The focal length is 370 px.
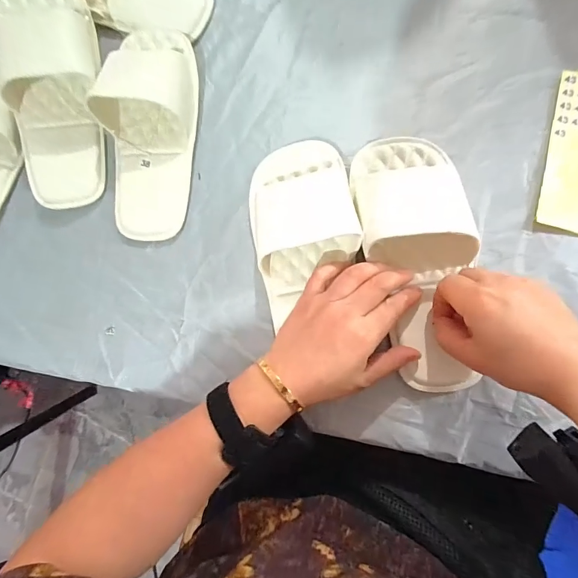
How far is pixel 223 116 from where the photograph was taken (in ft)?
1.295

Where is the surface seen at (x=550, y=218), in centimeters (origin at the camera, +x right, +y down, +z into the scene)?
(24.4, -6.5, 34.2)

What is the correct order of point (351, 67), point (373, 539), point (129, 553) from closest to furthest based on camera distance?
point (129, 553), point (373, 539), point (351, 67)

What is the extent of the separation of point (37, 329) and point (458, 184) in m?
0.467

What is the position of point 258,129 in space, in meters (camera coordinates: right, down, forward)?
(-0.032, -0.169, 0.388)

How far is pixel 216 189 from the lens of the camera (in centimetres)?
38.5

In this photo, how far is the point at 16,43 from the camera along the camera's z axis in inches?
14.69

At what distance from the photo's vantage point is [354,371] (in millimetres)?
293

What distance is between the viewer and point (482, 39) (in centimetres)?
37.2

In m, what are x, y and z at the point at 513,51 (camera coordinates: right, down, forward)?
(0.226, -0.238, 0.368)

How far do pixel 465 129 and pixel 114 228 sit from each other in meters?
0.377

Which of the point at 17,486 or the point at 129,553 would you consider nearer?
the point at 129,553

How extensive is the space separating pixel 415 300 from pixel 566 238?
15.7 centimetres

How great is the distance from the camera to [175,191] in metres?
0.388

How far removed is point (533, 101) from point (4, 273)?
587 millimetres

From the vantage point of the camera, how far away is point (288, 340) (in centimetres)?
31.2

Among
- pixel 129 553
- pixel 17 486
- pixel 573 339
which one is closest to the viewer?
pixel 573 339

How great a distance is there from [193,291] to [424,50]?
33.8cm

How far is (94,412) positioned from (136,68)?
3.333ft

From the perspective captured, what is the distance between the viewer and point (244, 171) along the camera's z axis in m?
0.384

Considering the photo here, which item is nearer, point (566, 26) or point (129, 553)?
point (129, 553)

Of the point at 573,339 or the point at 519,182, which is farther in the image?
the point at 519,182

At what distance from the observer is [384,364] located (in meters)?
0.309
